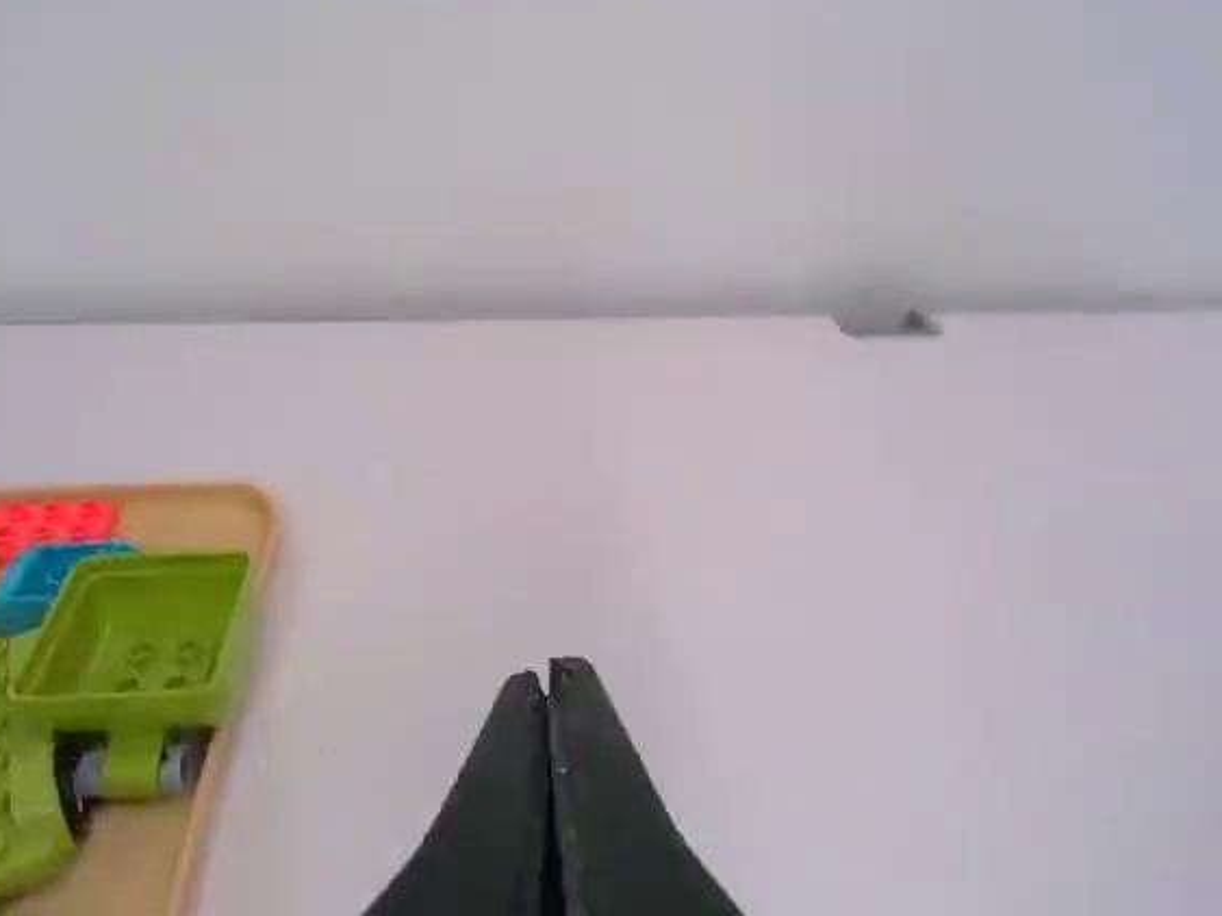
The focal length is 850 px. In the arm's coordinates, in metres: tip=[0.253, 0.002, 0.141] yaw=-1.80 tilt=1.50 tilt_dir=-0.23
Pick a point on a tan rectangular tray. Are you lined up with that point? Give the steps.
Tan rectangular tray: pixel (139, 851)
Going straight down, the gripper lands: below the picture
Error right in the picture ≈ -0.127 m
Error up in the picture ≈ 0.091 m
Picture right, in the arm's axes = (cos(yaw), sin(yaw)) = (cos(-1.80), sin(-1.80)) = (-0.227, -0.974)
Picture up, in the arm's axes = (-sin(yaw), cos(yaw)) = (0.974, -0.227)
Move = error right × picture right + error up × picture up = -0.127 × (-0.227, -0.974) + 0.091 × (0.974, -0.227) = (0.117, 0.103) m
New position = tip + move = (0.253, 0.002) + (0.117, 0.103) = (0.370, 0.105) m
Distance to move = √(0.117² + 0.103²) = 0.156 m
Lined up (within 0.02 m)? 0.156 ≥ 0.02, so no
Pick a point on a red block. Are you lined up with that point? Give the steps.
Red block: pixel (18, 526)
Going straight down, the gripper lands: below the picture
Error right in the picture ≈ -0.234 m
Error up in the picture ≈ 0.230 m
Picture right, in the arm's axes = (cos(yaw), sin(yaw)) = (cos(-1.80), sin(-1.80)) = (-0.227, -0.974)
Picture up, in the arm's axes = (-sin(yaw), cos(yaw)) = (0.974, -0.227)
Move = error right × picture right + error up × picture up = -0.234 × (-0.227, -0.974) + 0.230 × (0.974, -0.227) = (0.277, 0.176) m
New position = tip + move = (0.253, 0.002) + (0.277, 0.176) = (0.530, 0.178) m
Distance to move = √(0.277² + 0.176²) = 0.328 m
Lined up (within 0.02 m)? 0.328 ≥ 0.02, so no
